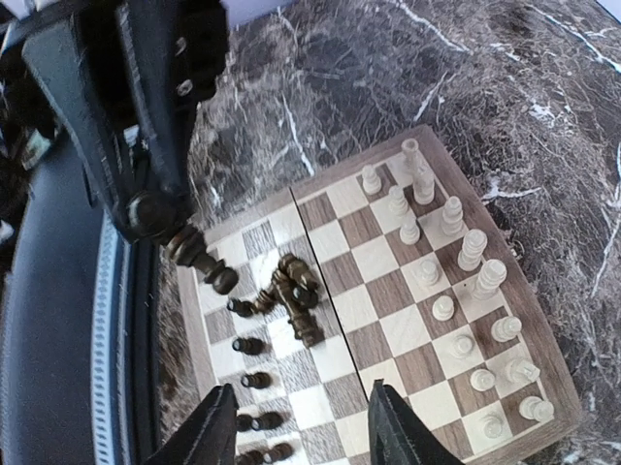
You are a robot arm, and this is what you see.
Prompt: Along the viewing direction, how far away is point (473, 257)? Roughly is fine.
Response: 20 cm

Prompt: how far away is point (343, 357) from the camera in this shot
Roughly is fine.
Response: 24 cm

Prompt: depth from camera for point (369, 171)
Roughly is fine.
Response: 26 cm

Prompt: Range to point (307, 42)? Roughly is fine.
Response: 44 cm

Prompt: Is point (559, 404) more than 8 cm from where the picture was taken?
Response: Yes

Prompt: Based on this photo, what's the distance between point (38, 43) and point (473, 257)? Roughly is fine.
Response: 25 cm

